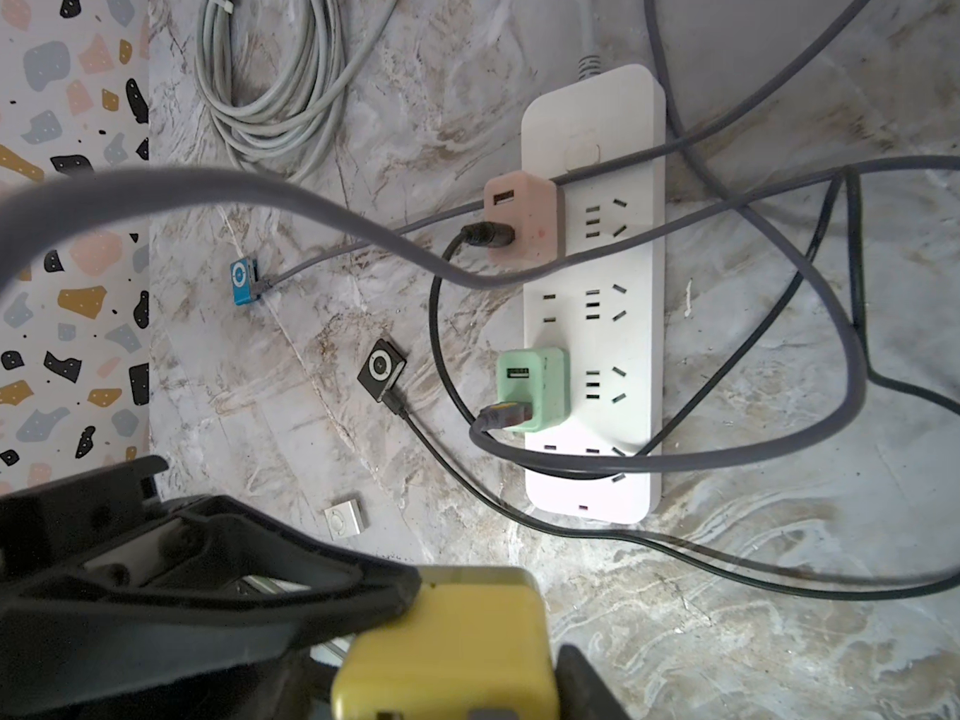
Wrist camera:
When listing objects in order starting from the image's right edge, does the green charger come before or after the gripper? Before
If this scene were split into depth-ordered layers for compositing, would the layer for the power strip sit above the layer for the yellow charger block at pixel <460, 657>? No
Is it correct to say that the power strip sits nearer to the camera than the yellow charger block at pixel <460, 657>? No
